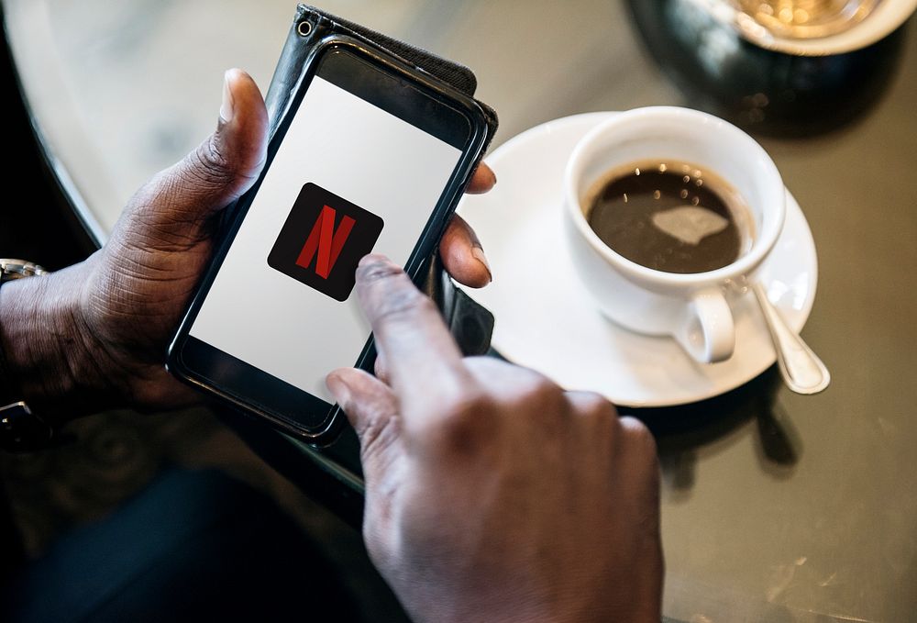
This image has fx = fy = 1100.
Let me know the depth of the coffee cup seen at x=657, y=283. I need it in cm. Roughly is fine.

42 cm

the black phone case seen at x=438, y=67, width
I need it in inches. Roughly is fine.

3 in

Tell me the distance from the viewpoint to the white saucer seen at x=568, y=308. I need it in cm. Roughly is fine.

46 cm

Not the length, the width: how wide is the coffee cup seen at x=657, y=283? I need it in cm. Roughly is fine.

9 cm

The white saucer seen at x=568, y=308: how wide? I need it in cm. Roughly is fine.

15 cm

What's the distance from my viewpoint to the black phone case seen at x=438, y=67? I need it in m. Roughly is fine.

0.45 m

